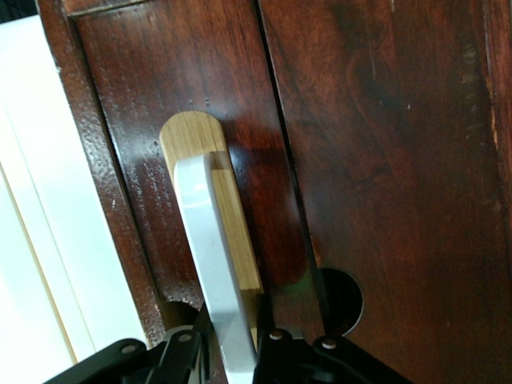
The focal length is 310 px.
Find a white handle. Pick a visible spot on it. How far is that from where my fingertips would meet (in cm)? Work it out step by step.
Where the fingertips would meet: pixel (235, 295), depth ≈ 16.3 cm
White handle: pixel (194, 190), depth ≈ 11.9 cm
Ahead = object depth − fingertip depth = 11.9 − 16.3 = -4.4 cm
Right of the fingertips ≈ -1.2 cm
Down from the fingertips ≈ -5.5 cm
Total distance = √(ahead² + right² + down²) = √((-4.4)² + (-1.2)² + (-5.5)²) = 7.1 cm
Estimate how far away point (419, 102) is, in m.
0.146
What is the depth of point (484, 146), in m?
0.150
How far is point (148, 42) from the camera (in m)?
0.139
